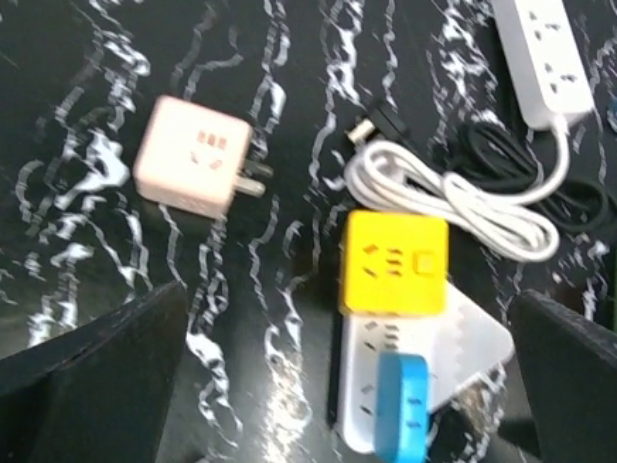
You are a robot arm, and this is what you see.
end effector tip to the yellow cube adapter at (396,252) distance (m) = 0.180
